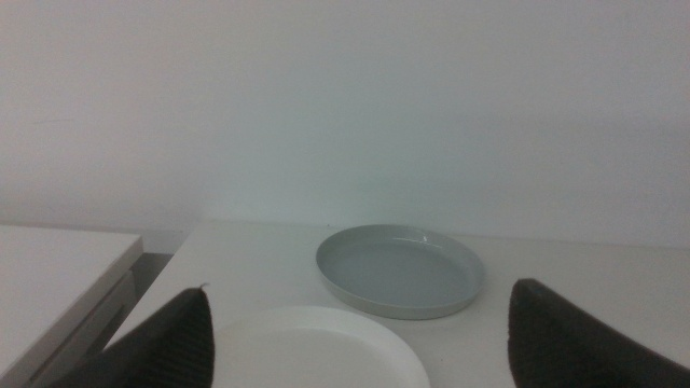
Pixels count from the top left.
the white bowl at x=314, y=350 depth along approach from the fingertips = 24cm
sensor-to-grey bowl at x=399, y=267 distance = 56cm
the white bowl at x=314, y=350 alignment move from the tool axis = Left 3cm / down 21cm
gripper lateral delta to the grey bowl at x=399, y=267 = Right 6cm
